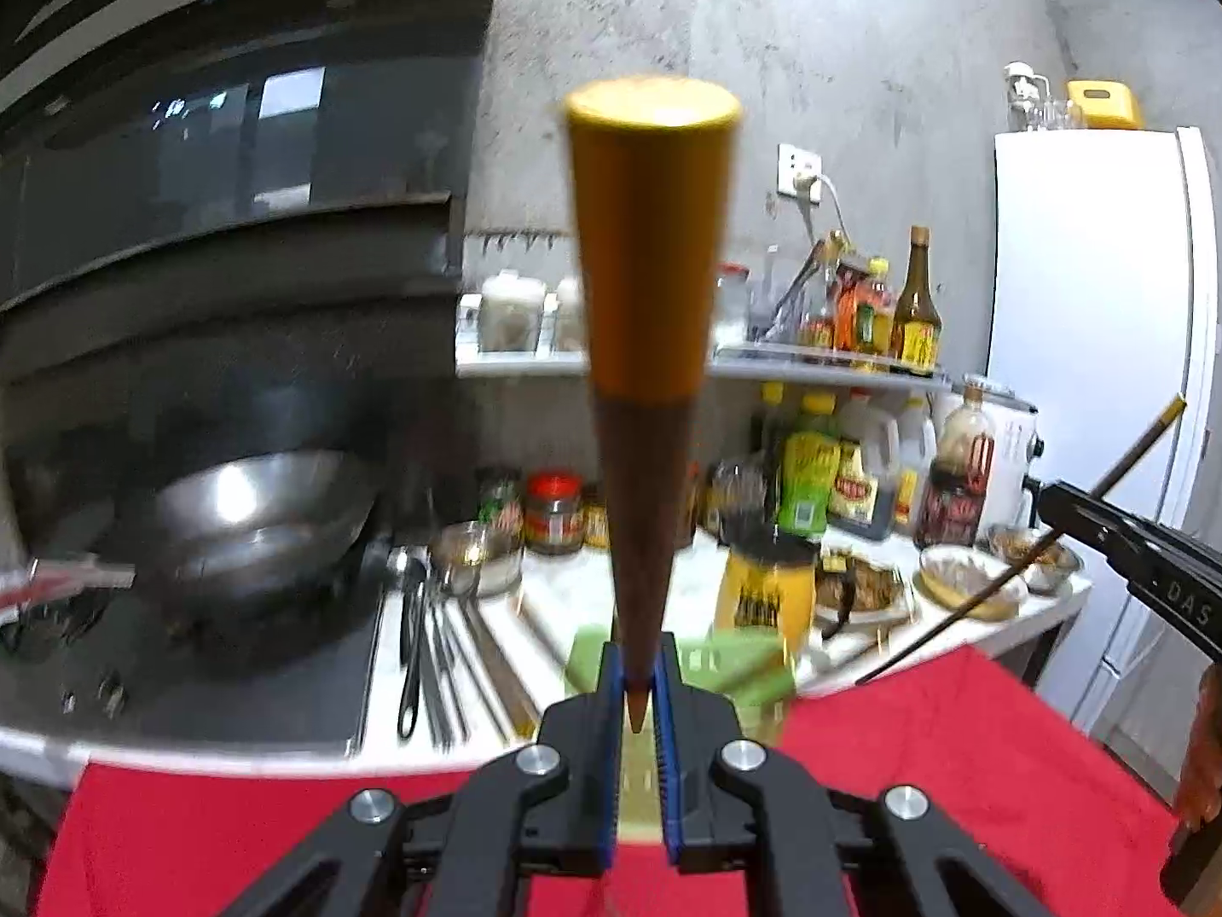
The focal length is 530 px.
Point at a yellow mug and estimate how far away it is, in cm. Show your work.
Pixel: (767, 585)
Opposite edges: (723, 576), (815, 599)
Size in the image = √((815 − 723)² + (599 − 576)²) = 95 px
Physical size ≈ 9.3 cm
Depth = focal length × physical size / size in the image = 530 × 9.3 / 95 = 51.9 cm
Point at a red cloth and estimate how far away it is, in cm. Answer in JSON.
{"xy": [871, 735], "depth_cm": 42.6}
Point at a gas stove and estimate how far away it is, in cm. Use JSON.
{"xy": [213, 681], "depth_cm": 40.0}
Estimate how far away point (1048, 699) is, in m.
0.825
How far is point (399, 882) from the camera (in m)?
0.054
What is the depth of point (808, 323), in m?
0.715
